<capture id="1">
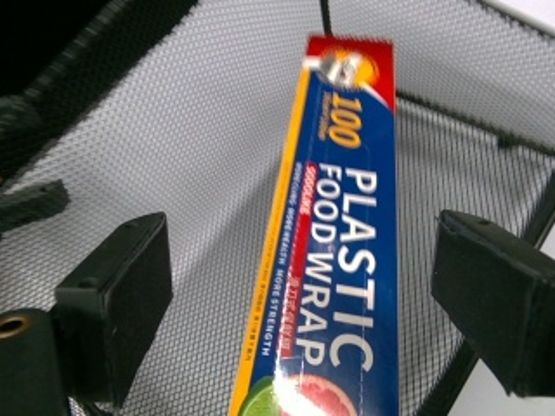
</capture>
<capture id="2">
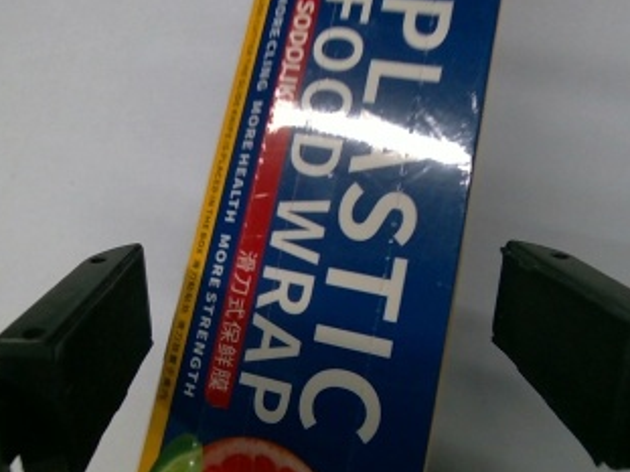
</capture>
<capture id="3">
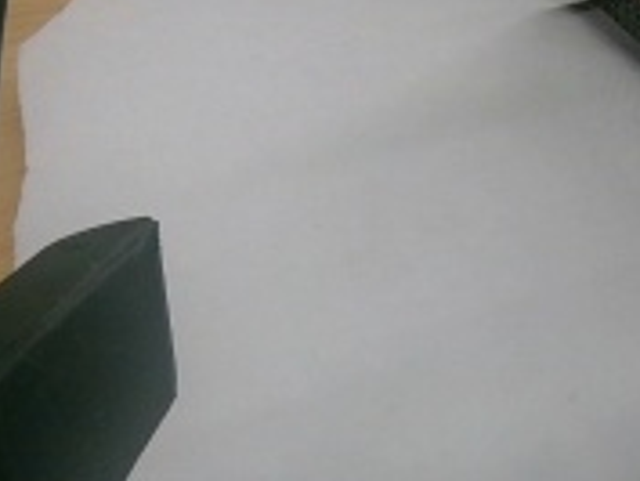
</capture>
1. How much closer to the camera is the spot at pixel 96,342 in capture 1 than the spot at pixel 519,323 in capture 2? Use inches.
0.9 inches
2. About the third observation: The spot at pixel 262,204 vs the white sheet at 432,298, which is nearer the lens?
the white sheet at 432,298
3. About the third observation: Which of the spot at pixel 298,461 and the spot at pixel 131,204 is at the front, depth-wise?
the spot at pixel 298,461
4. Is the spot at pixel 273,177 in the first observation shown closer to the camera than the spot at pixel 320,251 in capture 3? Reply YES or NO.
NO
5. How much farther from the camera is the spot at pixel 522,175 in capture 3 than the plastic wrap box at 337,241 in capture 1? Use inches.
2.6 inches
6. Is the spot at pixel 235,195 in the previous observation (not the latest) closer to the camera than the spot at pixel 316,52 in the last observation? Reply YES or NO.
YES
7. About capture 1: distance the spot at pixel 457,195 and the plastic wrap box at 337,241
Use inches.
5.3 inches
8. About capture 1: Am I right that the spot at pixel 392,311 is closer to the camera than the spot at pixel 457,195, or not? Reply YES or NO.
YES
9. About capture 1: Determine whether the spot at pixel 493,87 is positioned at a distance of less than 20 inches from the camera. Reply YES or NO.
YES
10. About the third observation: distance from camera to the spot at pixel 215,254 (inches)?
8.2 inches
